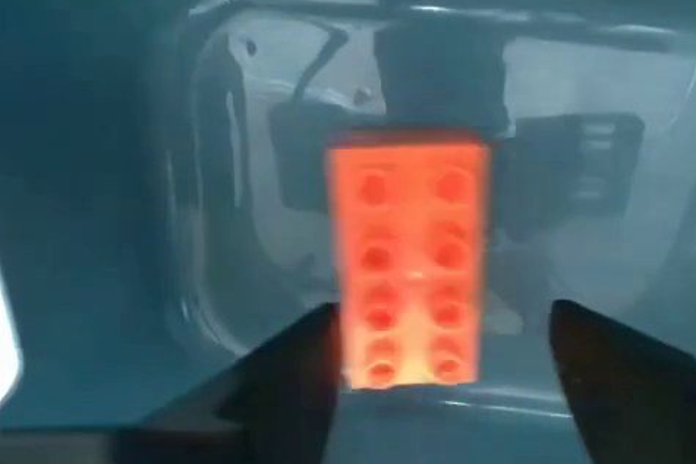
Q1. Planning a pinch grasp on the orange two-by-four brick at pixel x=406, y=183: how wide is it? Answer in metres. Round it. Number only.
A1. 0.03

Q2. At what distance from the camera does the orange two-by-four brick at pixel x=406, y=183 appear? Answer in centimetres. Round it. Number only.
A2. 9

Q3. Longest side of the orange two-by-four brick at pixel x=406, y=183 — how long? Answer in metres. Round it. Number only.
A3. 0.06

